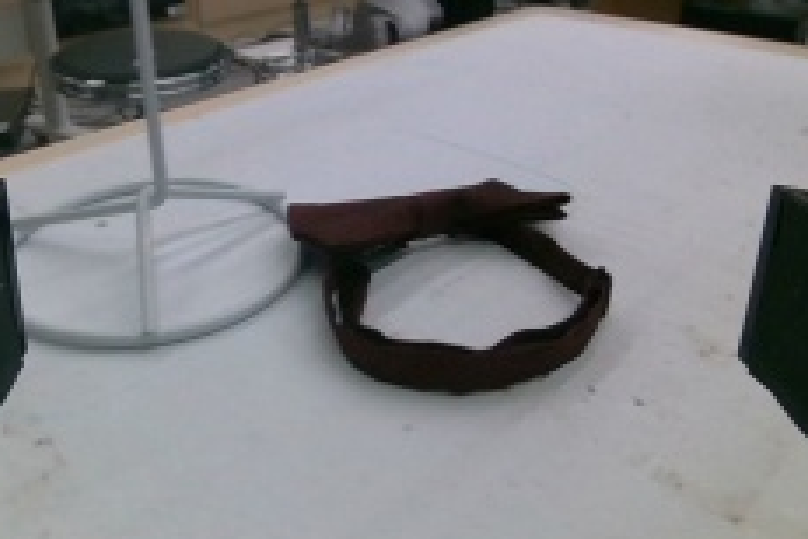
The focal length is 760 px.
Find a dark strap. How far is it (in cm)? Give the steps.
Pixel: (358, 232)
Edges: (326, 304), (604, 273)
Apparent size = sqrt((604 - 326)^2 + (304 - 273)^2) = 280 px
Physical size ≈ 10.3 cm
Depth = focal length * physical size / apparent size = 760 * 10.3 / 280 = 28.0 cm
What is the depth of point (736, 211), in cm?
35.5
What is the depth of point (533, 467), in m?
0.219
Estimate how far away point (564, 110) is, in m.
0.488
